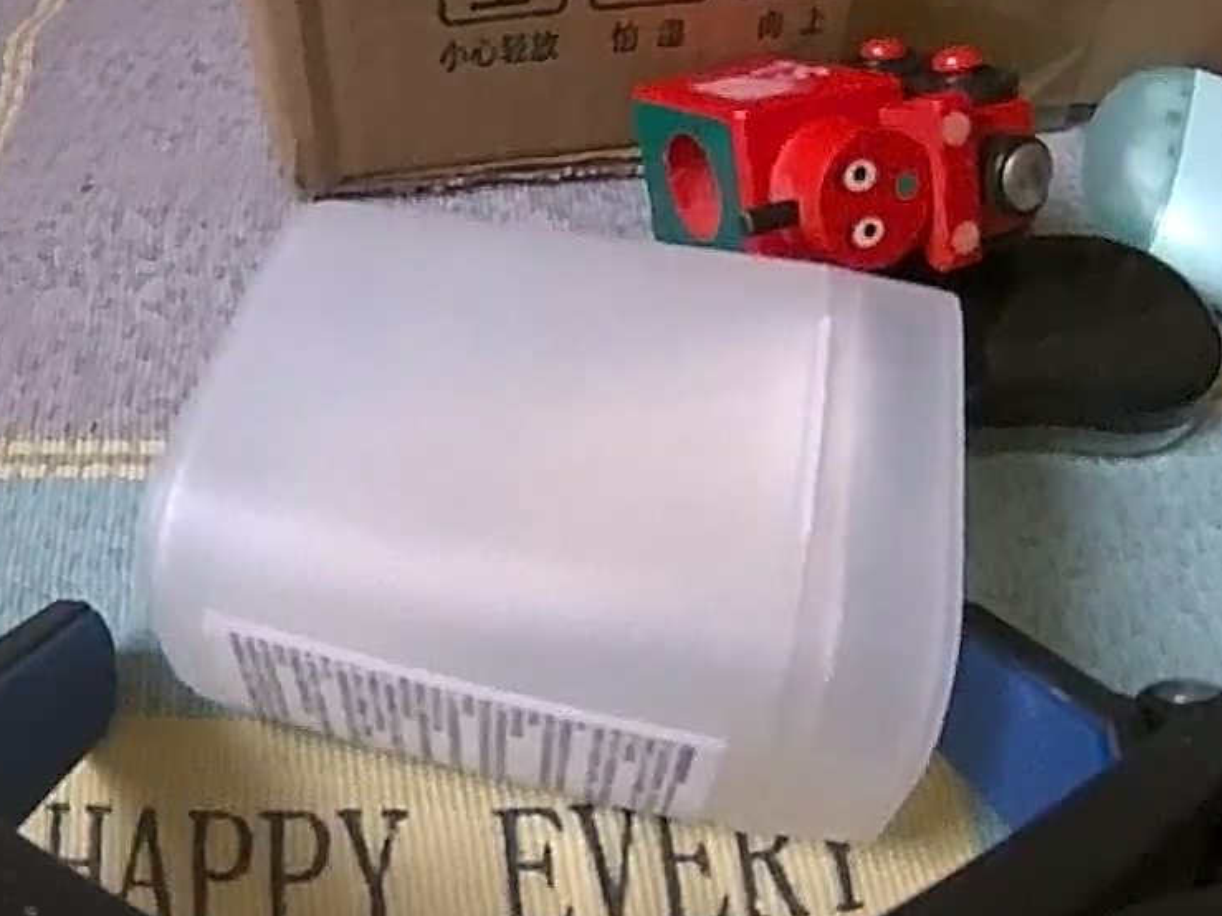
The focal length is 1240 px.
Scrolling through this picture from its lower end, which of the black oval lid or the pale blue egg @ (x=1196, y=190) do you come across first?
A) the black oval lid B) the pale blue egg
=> A) the black oval lid
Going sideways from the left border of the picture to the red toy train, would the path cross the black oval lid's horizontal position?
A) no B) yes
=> A) no
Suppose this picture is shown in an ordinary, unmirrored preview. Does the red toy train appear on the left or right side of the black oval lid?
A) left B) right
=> A) left
